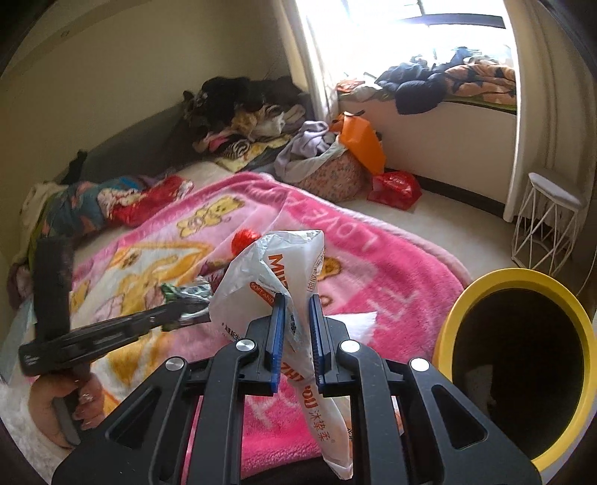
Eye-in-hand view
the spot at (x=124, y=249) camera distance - 61 cm
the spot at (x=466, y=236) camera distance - 99 cm
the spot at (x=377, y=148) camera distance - 139 cm
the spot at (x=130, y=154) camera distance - 163 cm
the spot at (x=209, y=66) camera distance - 178 cm
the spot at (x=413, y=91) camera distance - 102 cm
